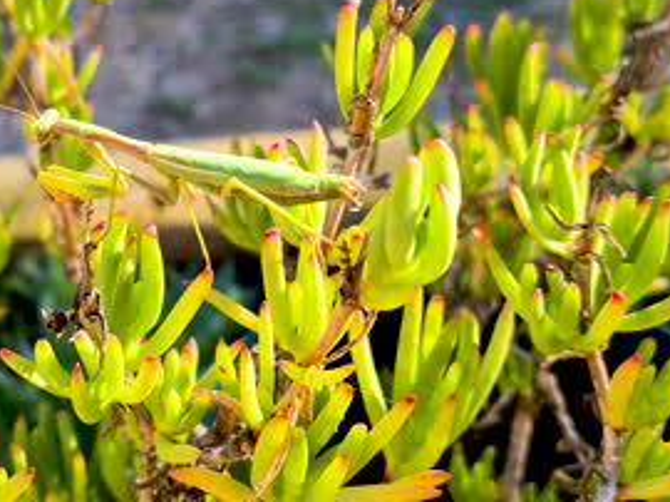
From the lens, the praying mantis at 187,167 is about 38.0 cm away.
